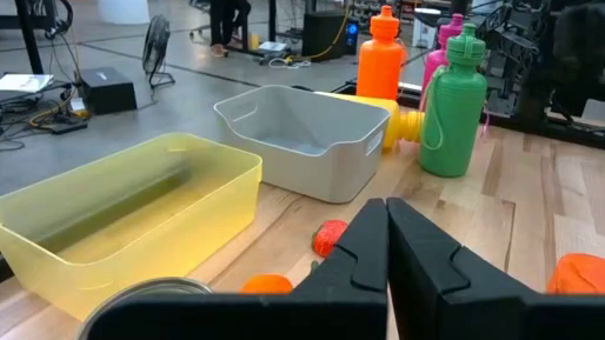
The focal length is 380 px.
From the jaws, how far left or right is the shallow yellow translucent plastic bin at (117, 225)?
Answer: 23 centimetres to the left
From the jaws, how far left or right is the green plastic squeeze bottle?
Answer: 12 centimetres to the right
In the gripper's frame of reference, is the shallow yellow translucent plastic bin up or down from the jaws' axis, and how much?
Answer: 14 centimetres down
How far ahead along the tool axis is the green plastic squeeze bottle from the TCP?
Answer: 36 centimetres
